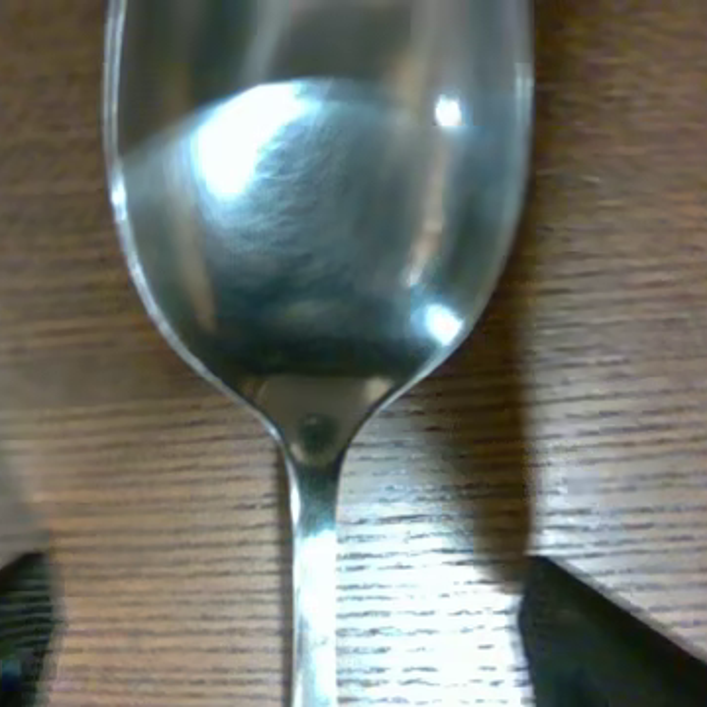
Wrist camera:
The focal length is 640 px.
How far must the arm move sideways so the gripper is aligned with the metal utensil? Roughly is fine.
Roughly 4 millimeters to the right.
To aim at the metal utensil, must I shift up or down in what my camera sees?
Looks like up.
